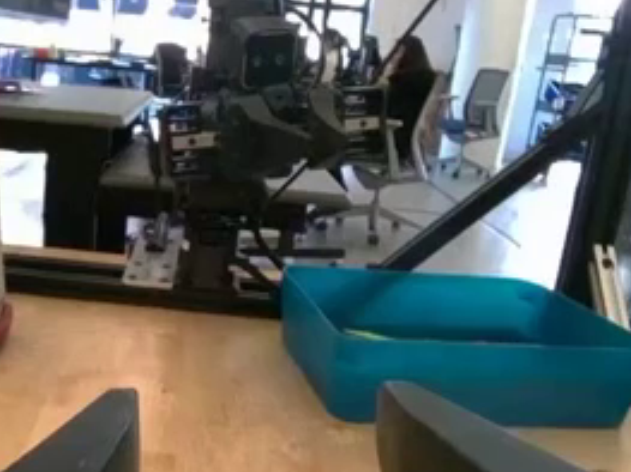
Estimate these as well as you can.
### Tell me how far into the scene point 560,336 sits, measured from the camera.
~71.2 cm

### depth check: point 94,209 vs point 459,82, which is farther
Point 459,82

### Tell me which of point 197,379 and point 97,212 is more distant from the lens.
Point 97,212

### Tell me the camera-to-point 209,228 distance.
~76.8 cm

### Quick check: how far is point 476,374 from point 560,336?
~16.2 cm

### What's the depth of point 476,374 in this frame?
~58.1 cm

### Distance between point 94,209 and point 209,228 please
~38.7 cm

